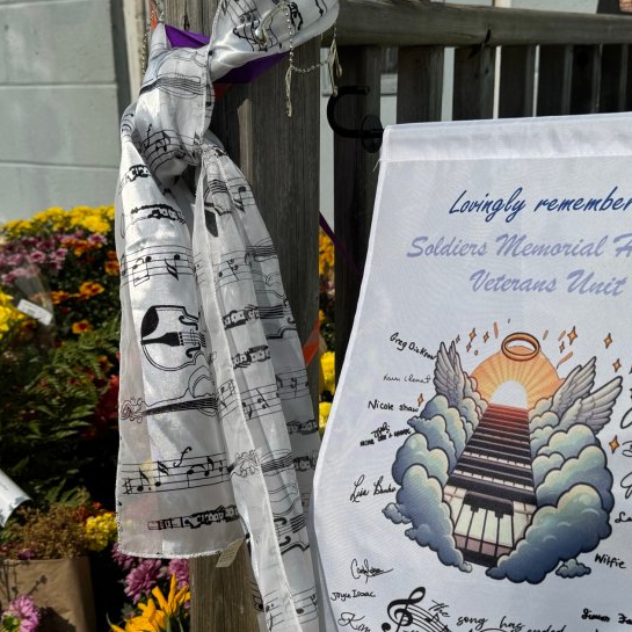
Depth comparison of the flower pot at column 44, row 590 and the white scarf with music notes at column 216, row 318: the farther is the flower pot.
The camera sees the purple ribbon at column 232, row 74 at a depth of seventy-five centimetres.
